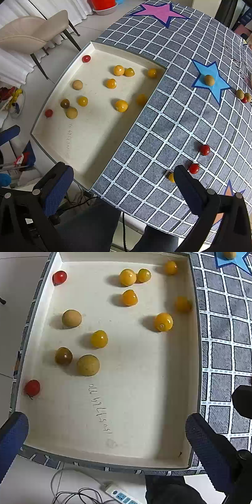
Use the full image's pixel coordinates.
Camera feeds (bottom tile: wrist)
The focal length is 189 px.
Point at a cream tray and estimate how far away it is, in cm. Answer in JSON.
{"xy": [43, 294], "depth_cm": 24.3}
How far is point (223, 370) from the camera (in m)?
0.218
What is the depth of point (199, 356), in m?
0.195
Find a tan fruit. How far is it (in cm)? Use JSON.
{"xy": [71, 318], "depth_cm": 23.1}
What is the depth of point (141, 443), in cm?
20.4
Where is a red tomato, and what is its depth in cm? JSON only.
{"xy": [60, 277], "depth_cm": 25.8}
